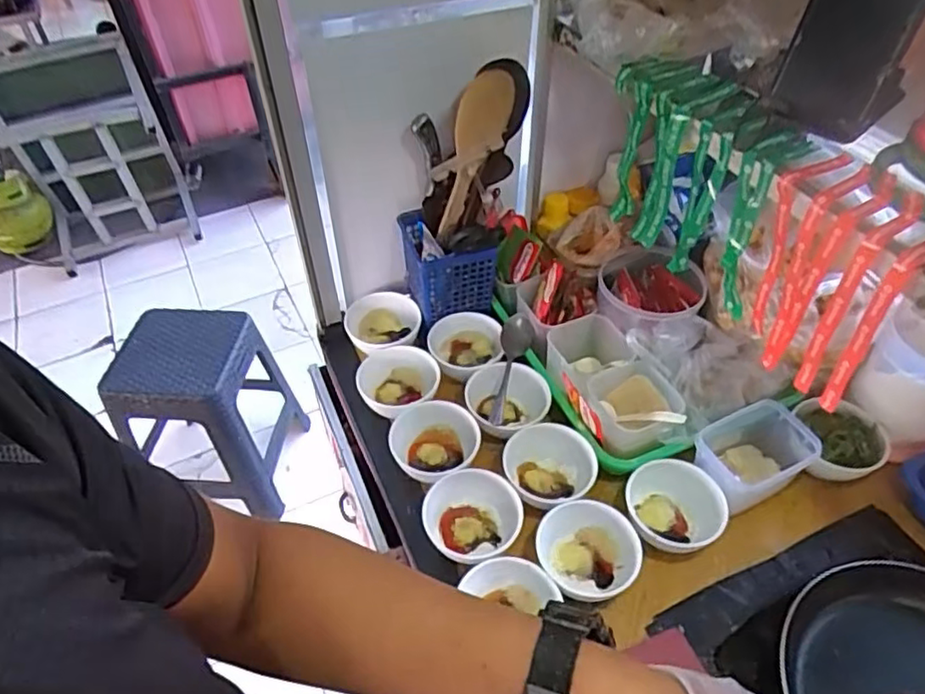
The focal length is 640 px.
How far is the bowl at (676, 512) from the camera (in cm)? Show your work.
Endpoints: (626, 506), (728, 506)
Physical size ≈ 10.1 cm
Size in the image = 728 - 626 = 102 px
Distance = focal length * physical size / size in the image = 640 * 10.1 / 102 = 63.4 cm
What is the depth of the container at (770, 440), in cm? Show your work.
Endpoints: (713, 480), (800, 419)
Physical size ≈ 10.7 cm
Size in the image = sqrt((800 - 713)^2 + (480 - 419)^2) = 106 px
Distance = focal length * physical size / size in the image = 640 * 10.7 / 106 = 64.6 cm
